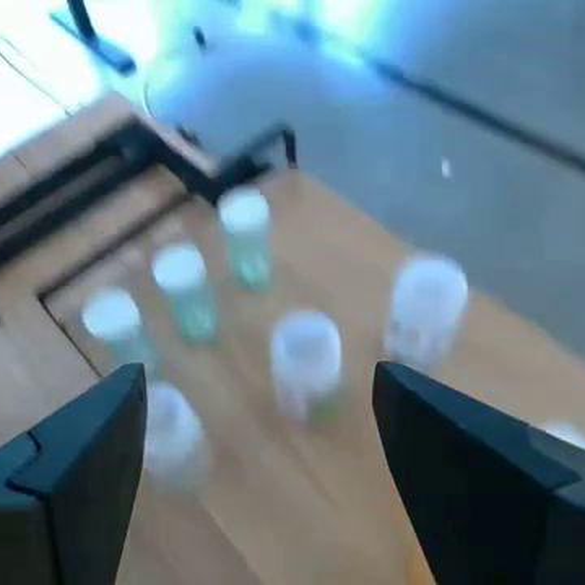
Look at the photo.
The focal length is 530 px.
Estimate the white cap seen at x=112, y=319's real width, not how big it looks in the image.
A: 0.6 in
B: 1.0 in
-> B
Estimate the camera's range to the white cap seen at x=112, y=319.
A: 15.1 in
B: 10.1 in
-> B
